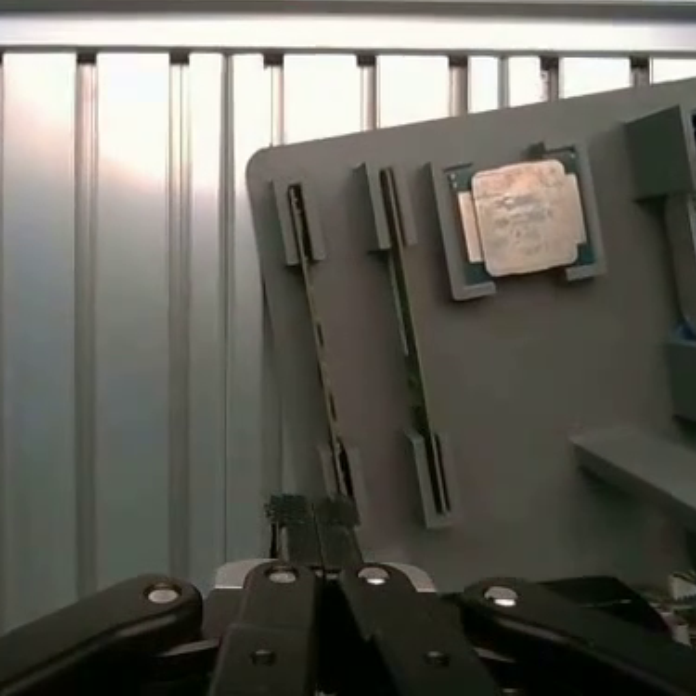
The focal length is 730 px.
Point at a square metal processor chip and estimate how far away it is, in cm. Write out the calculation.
Position in the image: (529, 221)
Opposite edges: (520, 164), (536, 269)
Apparent span = √((536 − 520)² + (269 − 164)²) = 106 px
Actual span ≈ 4.2 cm
Distance = focal length × actual span ÷ apparent span = 730 × 4.2 ÷ 106 = 28.9 cm
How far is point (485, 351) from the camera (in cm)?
30.5
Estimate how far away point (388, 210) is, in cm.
28.0
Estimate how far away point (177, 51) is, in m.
0.314
